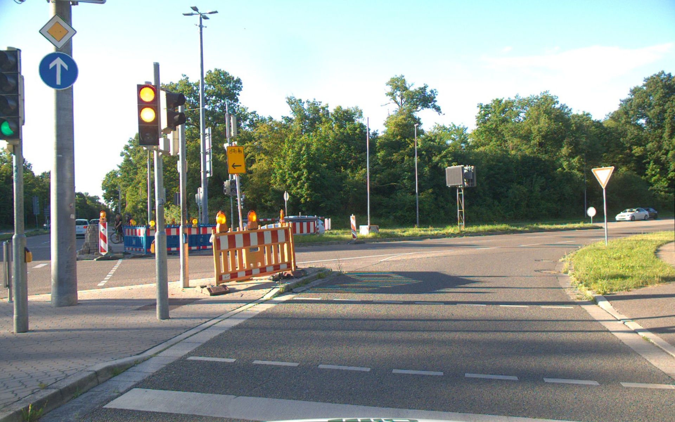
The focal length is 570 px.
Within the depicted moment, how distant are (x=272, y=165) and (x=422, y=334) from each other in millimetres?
56864

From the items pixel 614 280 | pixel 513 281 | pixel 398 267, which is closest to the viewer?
pixel 614 280

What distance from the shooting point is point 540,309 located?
8.97 metres

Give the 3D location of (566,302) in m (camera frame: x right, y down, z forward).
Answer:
(3.77, 1.52, 9.59)

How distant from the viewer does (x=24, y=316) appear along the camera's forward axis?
8.70 m

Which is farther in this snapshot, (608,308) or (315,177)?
(315,177)

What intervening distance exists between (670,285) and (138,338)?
9.44 m

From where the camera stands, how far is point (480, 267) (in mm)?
14945

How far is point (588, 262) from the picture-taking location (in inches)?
573

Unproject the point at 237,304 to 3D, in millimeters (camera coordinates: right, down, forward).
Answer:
(-1738, 1528, 9363)

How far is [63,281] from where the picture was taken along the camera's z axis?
44.1 ft

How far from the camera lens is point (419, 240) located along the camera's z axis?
29.0 meters

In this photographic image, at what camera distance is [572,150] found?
256 ft

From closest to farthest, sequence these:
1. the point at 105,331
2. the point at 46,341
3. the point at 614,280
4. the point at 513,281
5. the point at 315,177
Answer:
the point at 46,341
the point at 105,331
the point at 614,280
the point at 513,281
the point at 315,177

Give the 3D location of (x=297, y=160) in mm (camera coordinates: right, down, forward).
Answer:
(-4424, -4422, 55875)

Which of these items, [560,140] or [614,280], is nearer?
[614,280]

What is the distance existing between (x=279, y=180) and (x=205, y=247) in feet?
115

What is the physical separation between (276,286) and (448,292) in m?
3.25

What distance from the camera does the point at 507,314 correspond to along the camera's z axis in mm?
8558

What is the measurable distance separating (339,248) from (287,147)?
3409 cm

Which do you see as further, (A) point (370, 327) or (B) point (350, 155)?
(B) point (350, 155)

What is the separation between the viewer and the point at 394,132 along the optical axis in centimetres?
6779

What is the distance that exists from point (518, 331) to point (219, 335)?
12.5 ft
